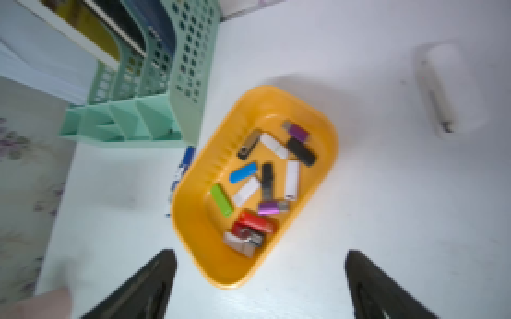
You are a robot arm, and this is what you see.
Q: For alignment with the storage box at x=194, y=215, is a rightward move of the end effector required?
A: no
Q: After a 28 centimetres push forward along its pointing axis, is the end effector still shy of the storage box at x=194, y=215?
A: no
